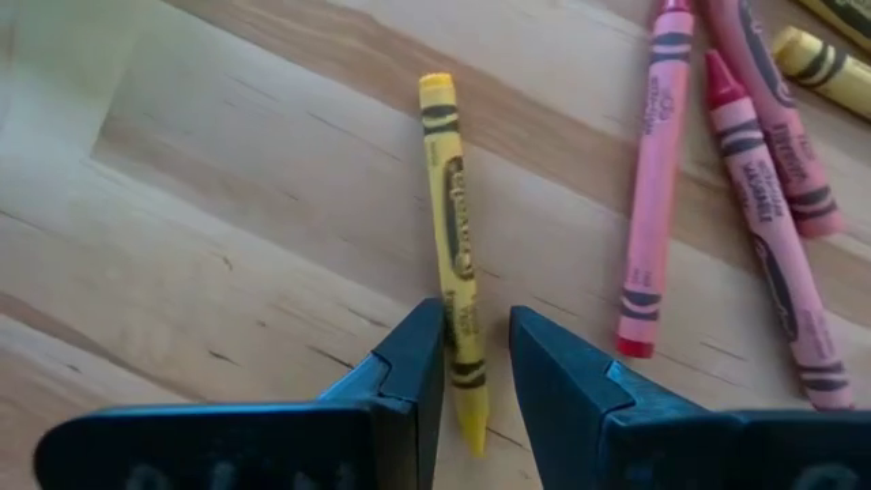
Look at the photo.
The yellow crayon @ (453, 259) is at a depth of 106 millimetres.
